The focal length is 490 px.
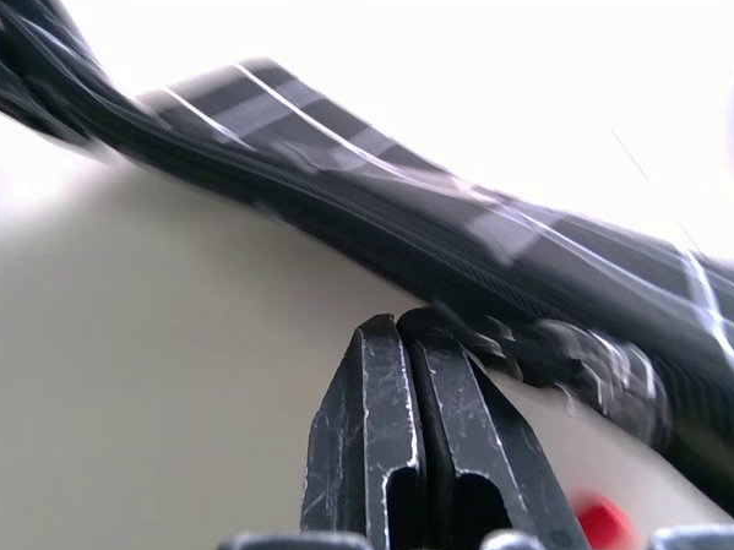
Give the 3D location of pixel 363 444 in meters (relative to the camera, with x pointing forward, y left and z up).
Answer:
(0.059, 0.000, -0.021)

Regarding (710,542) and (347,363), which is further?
(347,363)

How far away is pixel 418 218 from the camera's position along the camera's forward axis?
0.087 metres

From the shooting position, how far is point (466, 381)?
0.069m

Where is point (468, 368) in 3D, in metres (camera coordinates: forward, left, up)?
(0.072, -0.015, -0.014)

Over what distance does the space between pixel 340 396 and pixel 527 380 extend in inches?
1.18

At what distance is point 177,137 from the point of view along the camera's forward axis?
0.106 meters

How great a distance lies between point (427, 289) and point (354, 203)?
0.068 feet

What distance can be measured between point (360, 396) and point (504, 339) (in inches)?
1.06

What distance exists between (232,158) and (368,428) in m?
0.064

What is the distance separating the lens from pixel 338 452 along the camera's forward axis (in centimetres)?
6.0

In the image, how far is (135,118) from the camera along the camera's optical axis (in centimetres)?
11.1

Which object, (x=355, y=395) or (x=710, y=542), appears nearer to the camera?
(x=710, y=542)

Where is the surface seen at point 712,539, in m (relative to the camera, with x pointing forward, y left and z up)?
(0.046, -0.033, -0.025)

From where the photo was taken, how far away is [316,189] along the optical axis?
0.302ft

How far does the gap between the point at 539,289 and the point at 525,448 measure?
0.086ft

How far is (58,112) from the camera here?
11.3 centimetres

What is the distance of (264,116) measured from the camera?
13.9 cm

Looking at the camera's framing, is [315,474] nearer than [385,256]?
Yes

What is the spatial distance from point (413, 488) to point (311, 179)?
60 millimetres

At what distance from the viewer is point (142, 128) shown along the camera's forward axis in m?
0.110
